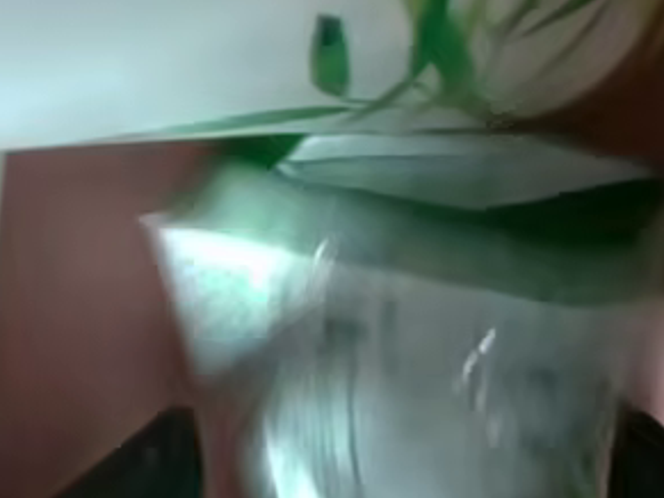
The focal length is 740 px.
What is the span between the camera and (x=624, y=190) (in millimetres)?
109

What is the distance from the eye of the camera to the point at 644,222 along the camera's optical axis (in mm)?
108

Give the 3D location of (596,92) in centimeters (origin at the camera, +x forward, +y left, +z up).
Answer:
(10.5, -3.9, 2.3)

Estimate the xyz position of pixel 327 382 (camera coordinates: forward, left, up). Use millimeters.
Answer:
(114, 0, -20)

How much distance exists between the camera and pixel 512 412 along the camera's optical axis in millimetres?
107

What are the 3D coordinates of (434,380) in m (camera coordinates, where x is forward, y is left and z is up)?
(0.109, -0.015, -0.019)

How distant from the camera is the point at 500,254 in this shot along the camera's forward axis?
10.7 cm

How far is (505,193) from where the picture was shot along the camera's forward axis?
10.9 cm

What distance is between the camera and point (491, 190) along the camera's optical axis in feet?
0.358

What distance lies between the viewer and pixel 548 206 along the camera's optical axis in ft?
0.355

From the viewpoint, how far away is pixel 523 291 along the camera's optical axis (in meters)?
0.106

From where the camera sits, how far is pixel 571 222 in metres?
0.108
